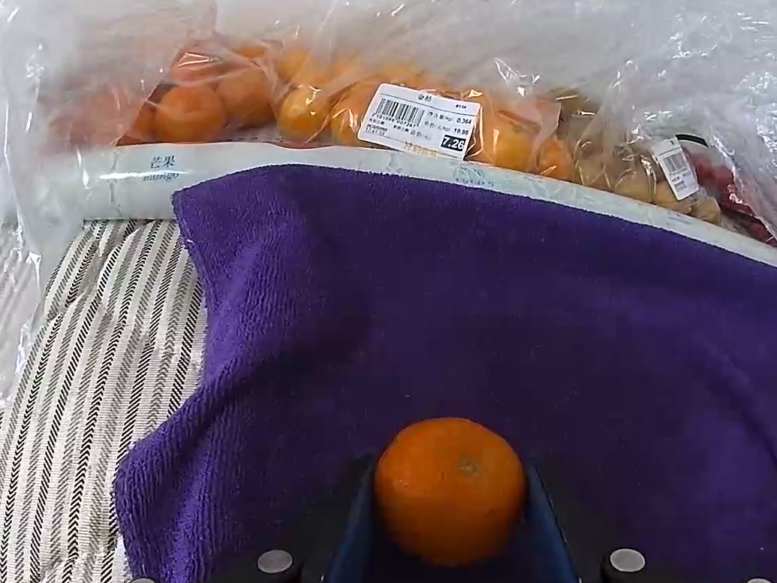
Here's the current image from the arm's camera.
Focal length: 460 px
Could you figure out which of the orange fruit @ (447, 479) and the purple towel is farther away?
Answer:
The purple towel.
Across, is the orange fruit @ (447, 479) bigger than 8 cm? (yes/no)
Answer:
No.
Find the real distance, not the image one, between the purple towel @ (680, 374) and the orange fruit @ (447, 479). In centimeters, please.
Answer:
13.0 cm.
